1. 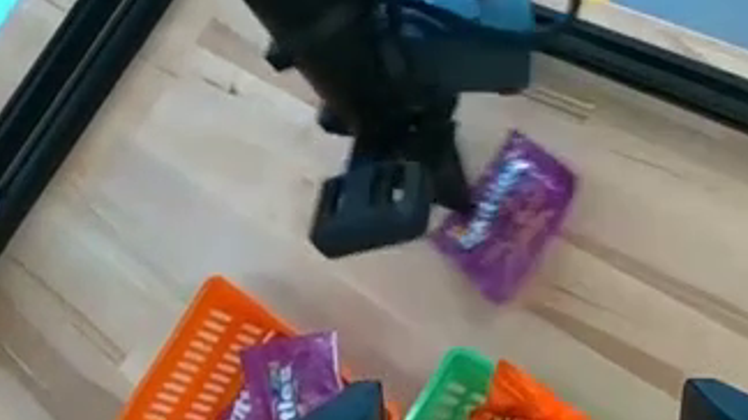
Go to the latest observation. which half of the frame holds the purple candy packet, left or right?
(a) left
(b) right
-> (b) right
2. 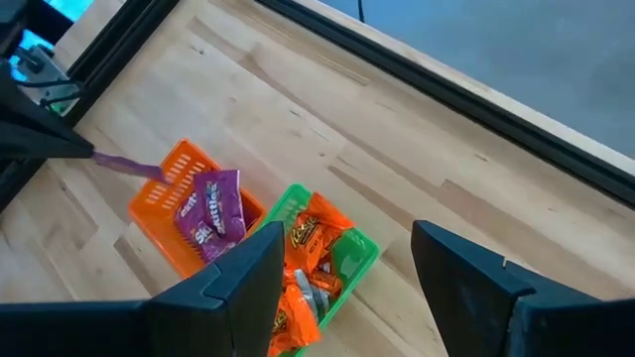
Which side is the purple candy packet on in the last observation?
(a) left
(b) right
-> (a) left
